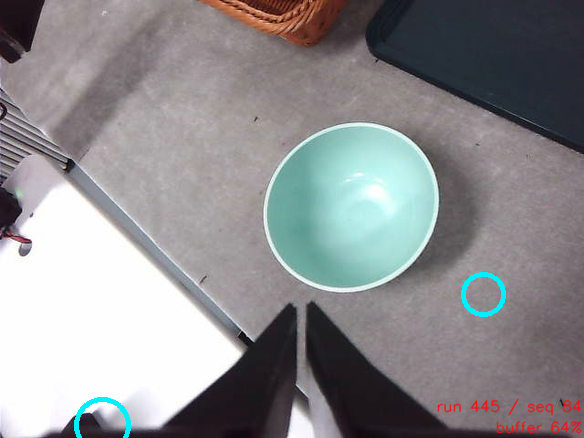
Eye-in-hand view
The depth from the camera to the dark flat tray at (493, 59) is 32.5 cm.
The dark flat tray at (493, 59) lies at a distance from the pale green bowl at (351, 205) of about 15.9 cm.
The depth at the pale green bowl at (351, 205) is 33.0 cm.
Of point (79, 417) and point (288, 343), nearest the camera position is point (288, 343).
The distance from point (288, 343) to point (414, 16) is 35.2 cm.
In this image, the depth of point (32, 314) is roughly 41.8 cm.
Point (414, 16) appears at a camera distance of 36.3 cm.
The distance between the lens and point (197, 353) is 34.2 cm.
